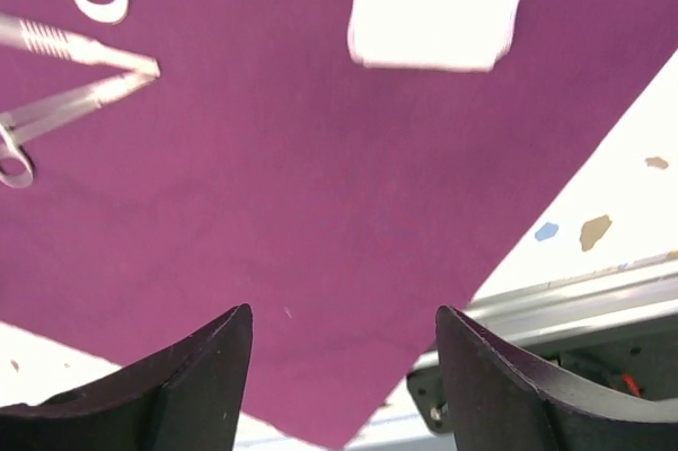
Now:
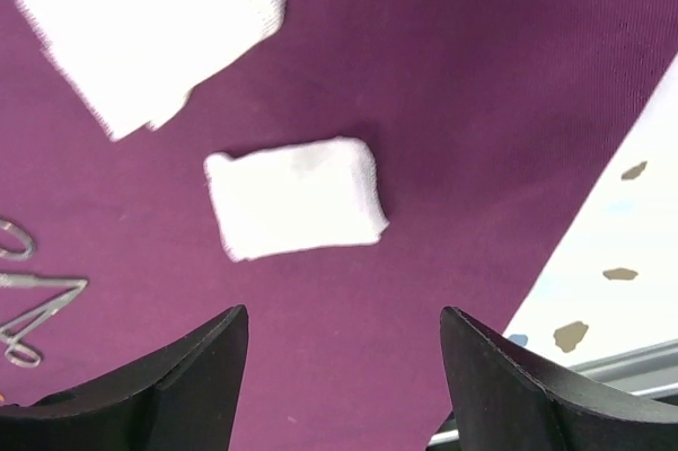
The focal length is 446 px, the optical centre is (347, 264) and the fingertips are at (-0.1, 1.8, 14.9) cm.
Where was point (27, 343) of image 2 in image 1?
[30, 148]
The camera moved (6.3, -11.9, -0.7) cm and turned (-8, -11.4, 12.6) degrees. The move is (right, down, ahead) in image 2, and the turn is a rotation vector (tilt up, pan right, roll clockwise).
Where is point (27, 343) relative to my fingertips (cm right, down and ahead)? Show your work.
Same point in image 1: (30, 148)
Lens distortion: small
Without the rotation = (30, 148) rotated by (8, 11.4, -12.6) degrees = (118, 155)
Disparity in y = 155 - 343 = -188 px
Pixels from centre = 155 - 264 = -109 px
Depth = (focal length * move down - pixels from centre * move ahead) / disparity = (446 * (-11.9) - (-109) * (-0.7)) / (-188) = (-5307.4 - 76.3) / (-188) = -5383.7 / (-188) = 28.6 cm
Right of the camera: about -20.8 cm
Down from the camera: about 5.2 cm
From the fingertips = (right, down, depth) - fingertips = (-20.8, 5.2, 28.6) - (-0.1, 1.8, 14.9) = (-20.7, 3.4, 13.7) cm
Is that point where the fingertips would close? no
